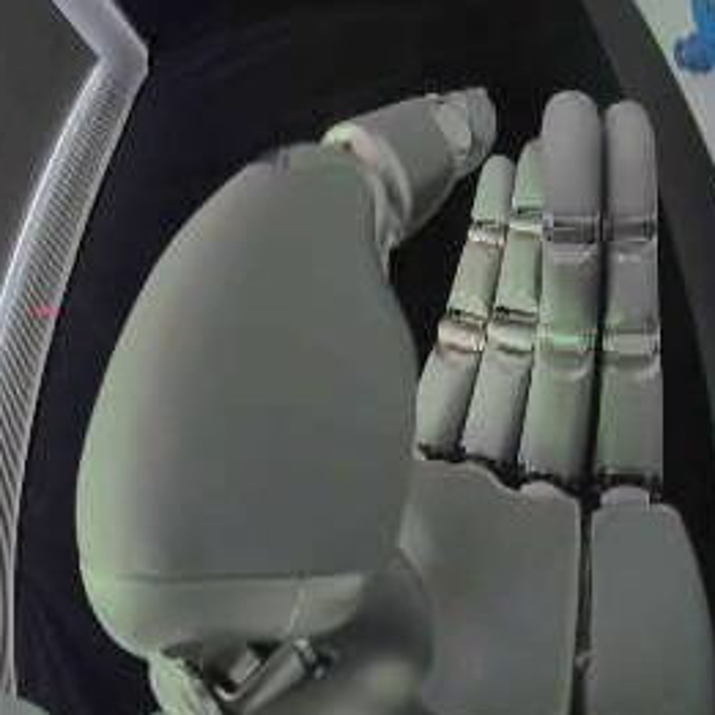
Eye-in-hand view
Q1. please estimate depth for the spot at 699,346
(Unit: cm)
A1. 23.2 cm

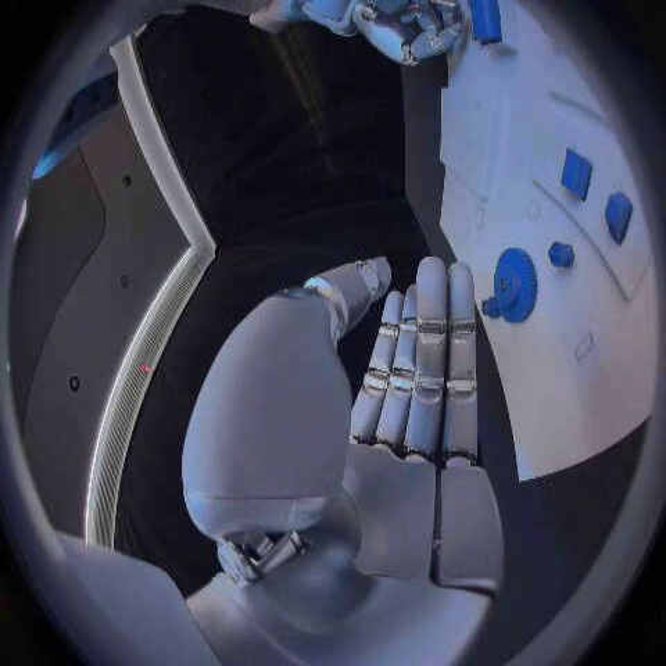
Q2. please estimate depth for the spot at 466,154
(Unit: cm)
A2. 18.1 cm

